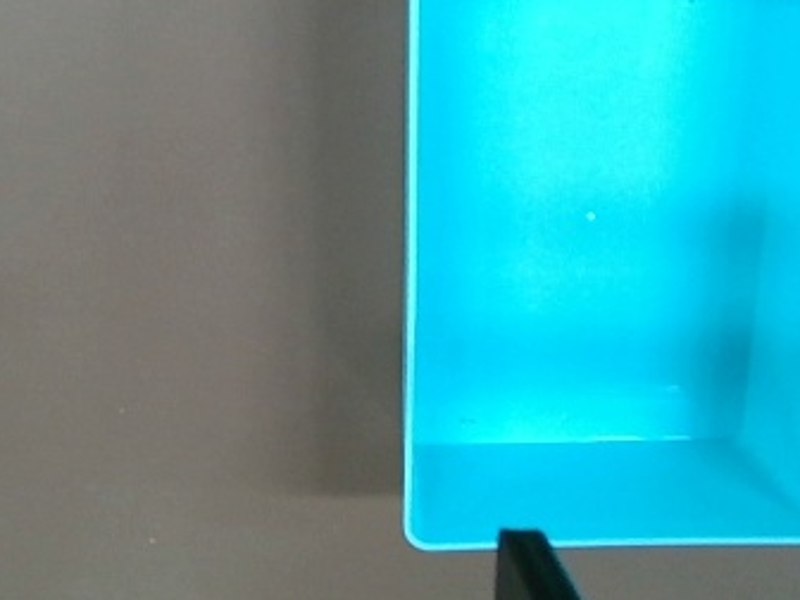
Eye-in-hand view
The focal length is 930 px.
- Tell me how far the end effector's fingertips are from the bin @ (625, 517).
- Close to 0.422 m.
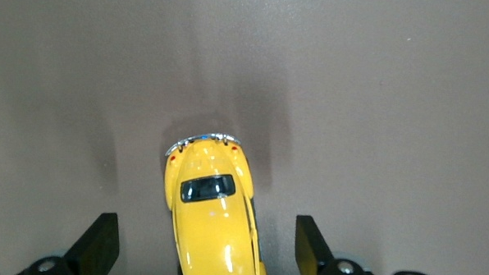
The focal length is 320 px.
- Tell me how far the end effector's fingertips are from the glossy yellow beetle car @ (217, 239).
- Close to 0.016 m.
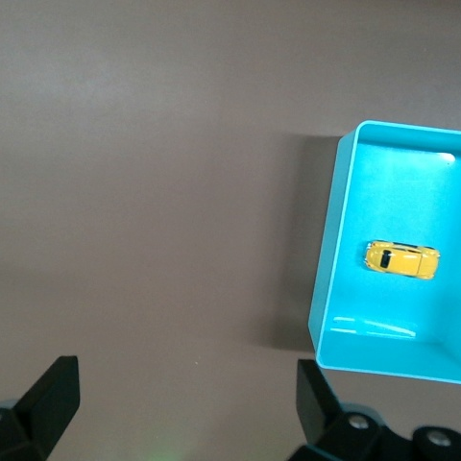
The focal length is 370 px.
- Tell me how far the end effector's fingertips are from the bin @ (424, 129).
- Close to 0.416 m.
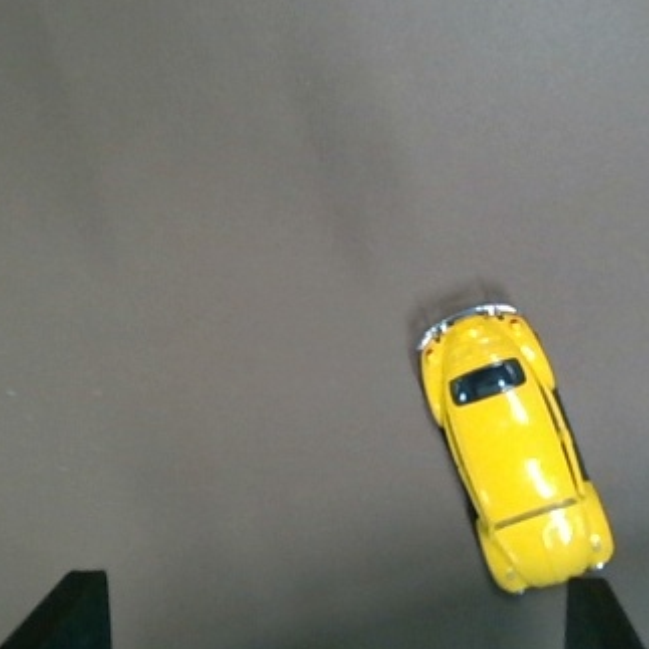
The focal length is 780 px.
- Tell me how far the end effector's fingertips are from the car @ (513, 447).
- Close to 0.115 m.
